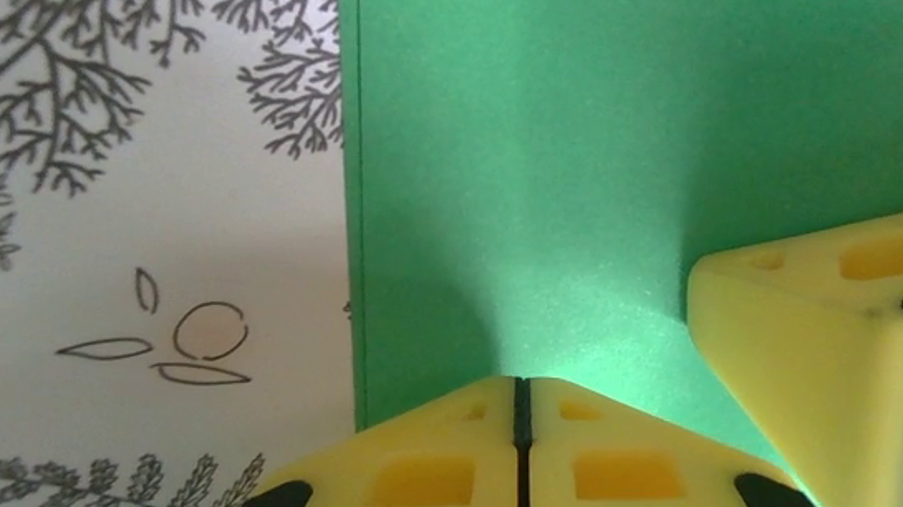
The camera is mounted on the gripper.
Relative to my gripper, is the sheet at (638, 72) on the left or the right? right
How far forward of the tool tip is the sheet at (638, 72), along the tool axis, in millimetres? 15 mm
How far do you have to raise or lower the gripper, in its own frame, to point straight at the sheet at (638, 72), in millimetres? 46 mm up
